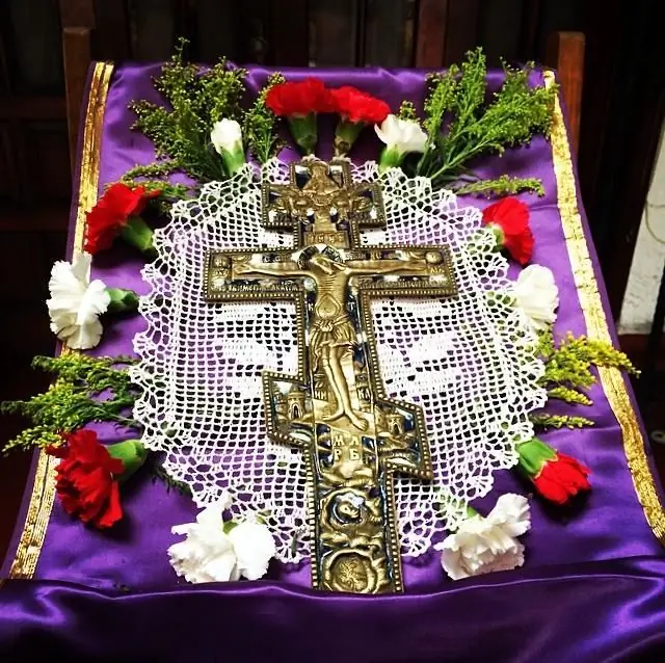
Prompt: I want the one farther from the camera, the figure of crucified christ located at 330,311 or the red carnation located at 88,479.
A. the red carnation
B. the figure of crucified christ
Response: B. the figure of crucified christ

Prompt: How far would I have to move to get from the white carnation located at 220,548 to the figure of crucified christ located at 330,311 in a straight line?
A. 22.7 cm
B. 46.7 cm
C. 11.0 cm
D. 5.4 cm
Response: A. 22.7 cm

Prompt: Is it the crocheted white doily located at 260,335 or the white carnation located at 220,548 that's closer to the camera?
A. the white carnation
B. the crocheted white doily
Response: A. the white carnation

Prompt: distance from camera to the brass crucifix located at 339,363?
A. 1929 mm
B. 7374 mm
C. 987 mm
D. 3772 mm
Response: C. 987 mm

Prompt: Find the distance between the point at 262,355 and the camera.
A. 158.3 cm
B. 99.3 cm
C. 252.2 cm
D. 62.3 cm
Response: B. 99.3 cm

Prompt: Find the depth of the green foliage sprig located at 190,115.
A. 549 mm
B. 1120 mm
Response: B. 1120 mm

